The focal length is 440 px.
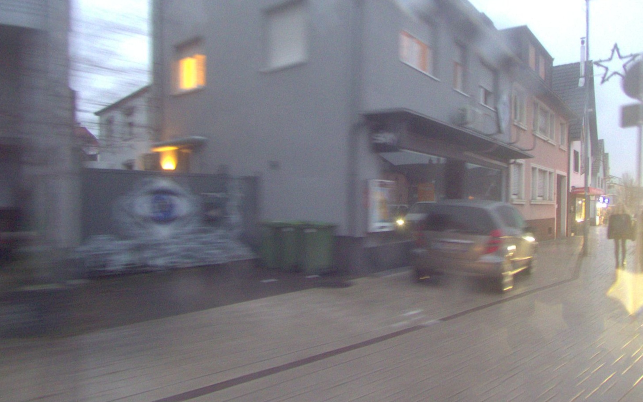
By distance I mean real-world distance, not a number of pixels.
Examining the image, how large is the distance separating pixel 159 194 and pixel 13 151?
4329 millimetres

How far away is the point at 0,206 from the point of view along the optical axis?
22.6ft

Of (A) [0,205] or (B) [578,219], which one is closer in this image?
(A) [0,205]

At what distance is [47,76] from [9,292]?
211 centimetres

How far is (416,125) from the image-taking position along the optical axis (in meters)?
9.86

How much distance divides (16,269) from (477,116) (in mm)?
10573

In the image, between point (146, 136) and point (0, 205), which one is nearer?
point (146, 136)

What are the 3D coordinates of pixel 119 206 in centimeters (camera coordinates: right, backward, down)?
(-397, -879, 12)

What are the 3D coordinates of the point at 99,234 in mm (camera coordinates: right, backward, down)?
(-4244, -8540, 625)

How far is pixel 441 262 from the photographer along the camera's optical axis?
7.73 metres

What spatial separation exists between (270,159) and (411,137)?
11.2 feet

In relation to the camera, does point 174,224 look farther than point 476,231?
Yes

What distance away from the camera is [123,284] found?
26.7 ft

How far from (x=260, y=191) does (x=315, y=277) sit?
3.19m

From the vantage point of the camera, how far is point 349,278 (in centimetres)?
845

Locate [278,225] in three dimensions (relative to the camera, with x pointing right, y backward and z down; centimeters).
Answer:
(-92, -964, 51)

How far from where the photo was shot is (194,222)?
9.78 metres

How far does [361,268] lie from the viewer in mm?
9044

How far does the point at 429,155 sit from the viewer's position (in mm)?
12499

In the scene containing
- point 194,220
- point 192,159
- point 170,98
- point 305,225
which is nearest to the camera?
point 170,98

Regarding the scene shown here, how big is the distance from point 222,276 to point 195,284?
870mm

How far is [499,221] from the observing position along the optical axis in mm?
7408

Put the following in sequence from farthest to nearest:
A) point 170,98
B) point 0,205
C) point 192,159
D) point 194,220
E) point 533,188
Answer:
1. point 533,188
2. point 192,159
3. point 194,220
4. point 0,205
5. point 170,98
